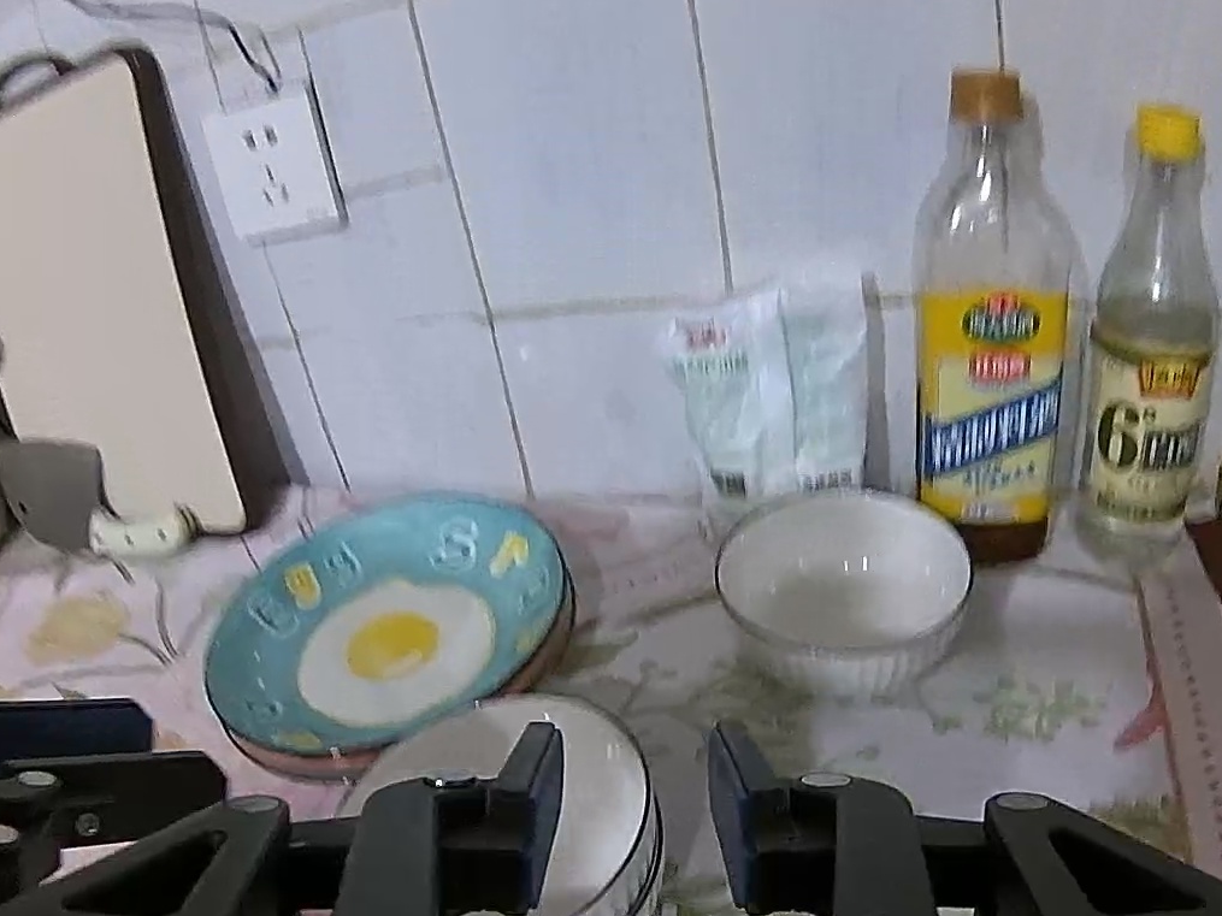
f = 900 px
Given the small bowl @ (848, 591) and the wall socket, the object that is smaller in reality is the wall socket.
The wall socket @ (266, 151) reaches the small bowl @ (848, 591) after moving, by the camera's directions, 33.4 cm to the right, 26.7 cm down and 3.9 cm back.
